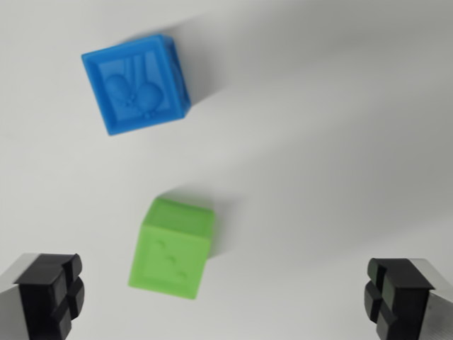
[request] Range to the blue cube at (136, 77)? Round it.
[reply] 23 cm
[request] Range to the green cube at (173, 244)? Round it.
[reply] 27 cm
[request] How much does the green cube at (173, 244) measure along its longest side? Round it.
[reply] 7 cm
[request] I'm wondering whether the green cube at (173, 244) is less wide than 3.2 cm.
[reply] no
